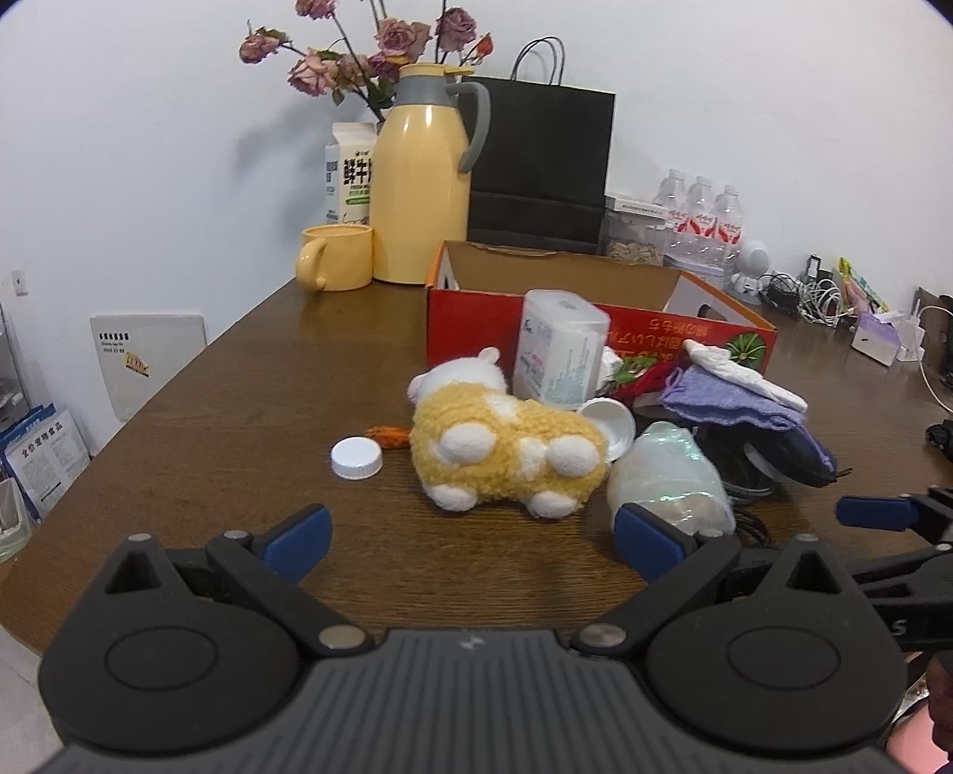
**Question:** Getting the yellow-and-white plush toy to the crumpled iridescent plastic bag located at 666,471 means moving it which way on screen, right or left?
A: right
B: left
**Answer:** A

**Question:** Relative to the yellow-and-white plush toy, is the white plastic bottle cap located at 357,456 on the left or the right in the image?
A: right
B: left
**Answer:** B

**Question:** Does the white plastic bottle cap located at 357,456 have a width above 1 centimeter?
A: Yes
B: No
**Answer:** A

